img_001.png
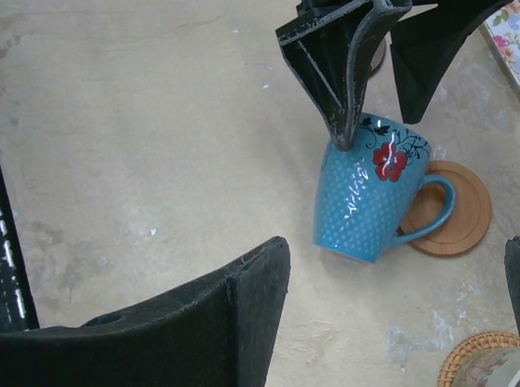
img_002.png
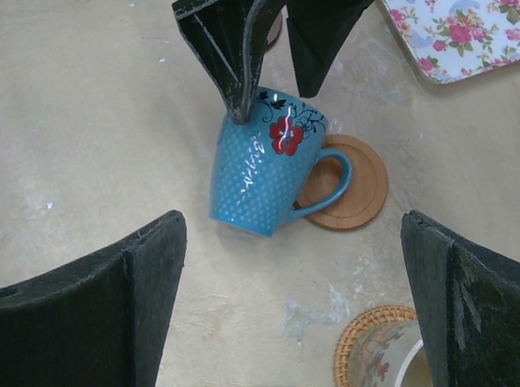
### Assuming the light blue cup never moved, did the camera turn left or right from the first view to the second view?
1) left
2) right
2) right

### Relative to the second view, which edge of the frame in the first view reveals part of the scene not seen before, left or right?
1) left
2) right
1) left

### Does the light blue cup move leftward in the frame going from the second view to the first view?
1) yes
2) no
2) no

